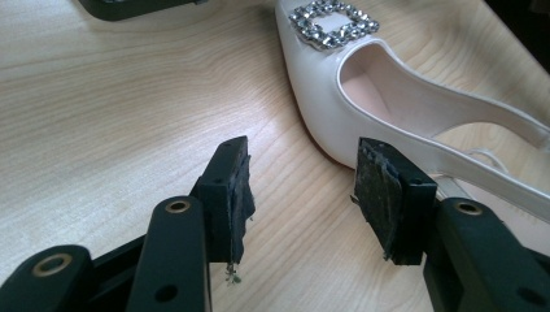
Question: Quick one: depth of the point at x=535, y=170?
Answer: Approximately 11.5 inches.

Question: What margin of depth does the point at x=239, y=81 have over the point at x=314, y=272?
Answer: Approximately 1.1 inches.

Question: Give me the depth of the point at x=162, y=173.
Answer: Approximately 5.6 inches.

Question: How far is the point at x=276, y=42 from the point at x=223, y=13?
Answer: Approximately 1.7 inches.

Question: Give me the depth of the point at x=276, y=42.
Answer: Approximately 8.3 inches.

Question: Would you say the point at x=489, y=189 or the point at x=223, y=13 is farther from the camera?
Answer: The point at x=223, y=13.

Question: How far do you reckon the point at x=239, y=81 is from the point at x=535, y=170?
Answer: Approximately 12.6 inches.

